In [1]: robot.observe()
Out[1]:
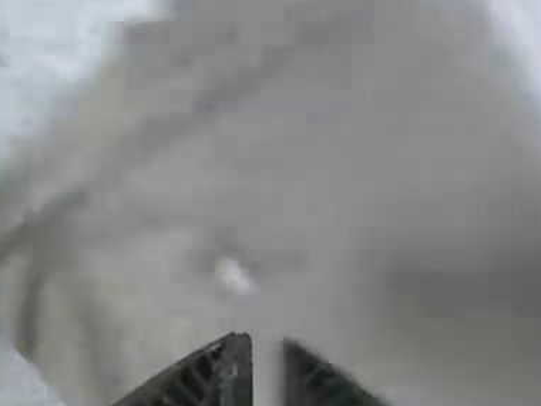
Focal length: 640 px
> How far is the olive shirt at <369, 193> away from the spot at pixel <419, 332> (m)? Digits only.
0.047
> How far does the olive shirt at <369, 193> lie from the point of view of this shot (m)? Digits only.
0.190
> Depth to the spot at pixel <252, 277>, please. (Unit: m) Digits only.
0.195
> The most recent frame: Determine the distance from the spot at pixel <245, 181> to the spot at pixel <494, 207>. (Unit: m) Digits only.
0.075
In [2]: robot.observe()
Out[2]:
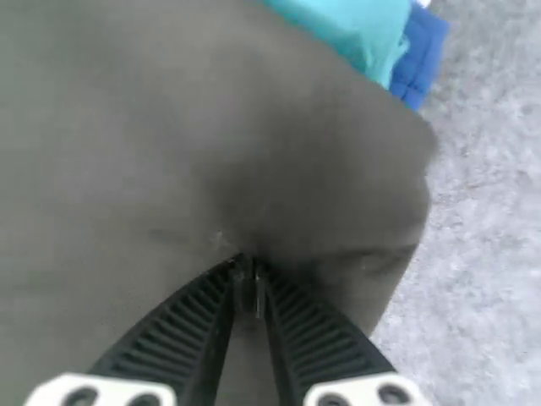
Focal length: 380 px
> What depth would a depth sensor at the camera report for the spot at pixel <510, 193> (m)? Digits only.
0.183
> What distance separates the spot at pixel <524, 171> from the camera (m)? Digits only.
0.181
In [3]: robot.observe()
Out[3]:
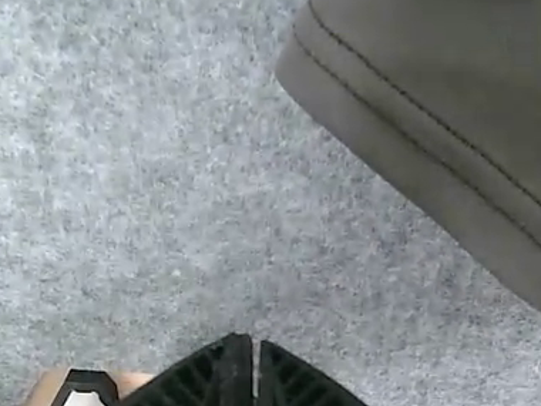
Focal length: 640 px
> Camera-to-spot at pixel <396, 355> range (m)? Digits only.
0.221
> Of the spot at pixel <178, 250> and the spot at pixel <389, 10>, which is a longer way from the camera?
spot at pixel <178, 250>
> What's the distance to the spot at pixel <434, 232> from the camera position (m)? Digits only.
0.199
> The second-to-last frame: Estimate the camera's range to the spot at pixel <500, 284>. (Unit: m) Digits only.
0.197
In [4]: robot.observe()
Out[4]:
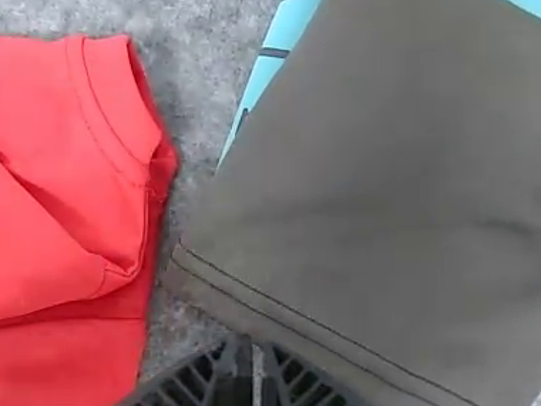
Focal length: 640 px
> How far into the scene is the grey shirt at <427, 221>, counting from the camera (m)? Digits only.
0.253
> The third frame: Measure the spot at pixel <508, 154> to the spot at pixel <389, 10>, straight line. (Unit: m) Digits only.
0.039
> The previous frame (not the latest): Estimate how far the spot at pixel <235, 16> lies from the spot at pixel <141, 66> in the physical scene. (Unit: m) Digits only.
0.030
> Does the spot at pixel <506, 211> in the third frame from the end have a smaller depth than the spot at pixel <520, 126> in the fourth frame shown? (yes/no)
yes
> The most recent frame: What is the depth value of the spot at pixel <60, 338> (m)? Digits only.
0.270
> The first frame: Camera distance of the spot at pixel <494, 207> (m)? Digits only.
0.191
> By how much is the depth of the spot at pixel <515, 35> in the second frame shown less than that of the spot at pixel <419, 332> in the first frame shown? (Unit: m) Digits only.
0.035
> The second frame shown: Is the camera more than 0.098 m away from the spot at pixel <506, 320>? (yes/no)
yes
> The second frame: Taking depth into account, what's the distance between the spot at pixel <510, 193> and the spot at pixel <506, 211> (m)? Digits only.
0.009
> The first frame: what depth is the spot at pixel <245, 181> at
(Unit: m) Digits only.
0.190
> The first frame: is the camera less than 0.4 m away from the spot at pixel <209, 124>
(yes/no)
yes
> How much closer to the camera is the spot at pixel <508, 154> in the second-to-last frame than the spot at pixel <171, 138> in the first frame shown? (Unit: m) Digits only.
0.054
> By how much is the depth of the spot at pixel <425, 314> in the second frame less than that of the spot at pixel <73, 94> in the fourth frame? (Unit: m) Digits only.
0.066
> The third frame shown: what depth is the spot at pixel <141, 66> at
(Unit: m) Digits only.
0.186
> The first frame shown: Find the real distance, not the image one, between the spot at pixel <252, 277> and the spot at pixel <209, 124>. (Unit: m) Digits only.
0.047
